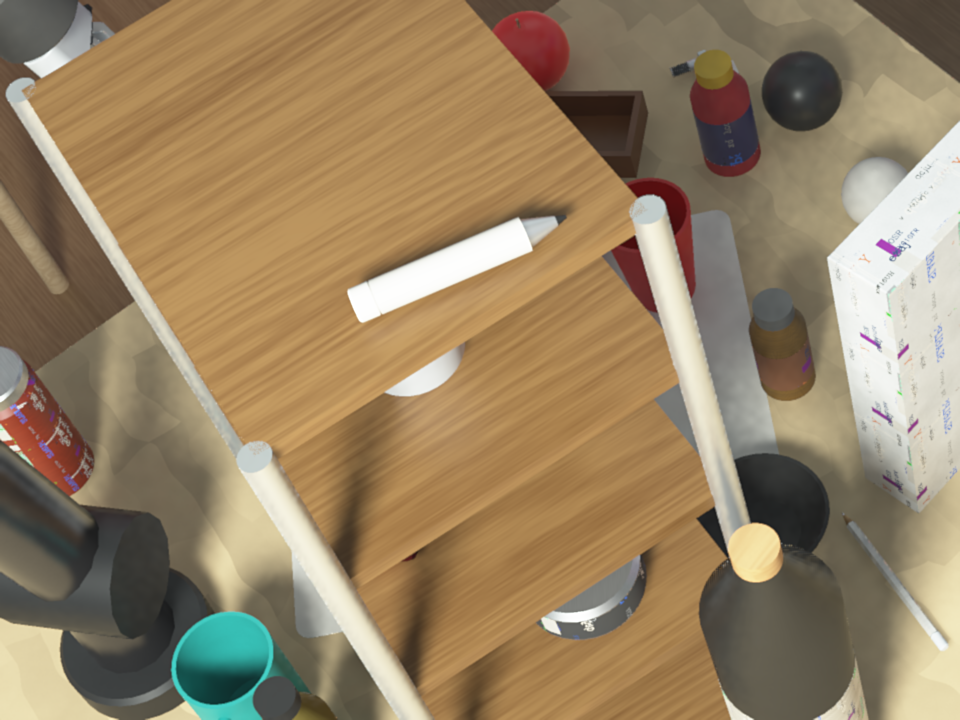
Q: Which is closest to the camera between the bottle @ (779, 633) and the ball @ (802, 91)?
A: bottle
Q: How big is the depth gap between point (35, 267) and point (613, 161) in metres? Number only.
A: 1.08
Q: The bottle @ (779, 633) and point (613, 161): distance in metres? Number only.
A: 0.62
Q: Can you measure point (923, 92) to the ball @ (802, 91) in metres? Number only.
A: 0.12
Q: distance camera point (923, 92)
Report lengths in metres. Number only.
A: 1.81
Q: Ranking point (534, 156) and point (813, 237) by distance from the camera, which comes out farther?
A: point (813, 237)
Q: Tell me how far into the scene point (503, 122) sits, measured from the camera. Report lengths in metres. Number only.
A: 1.14
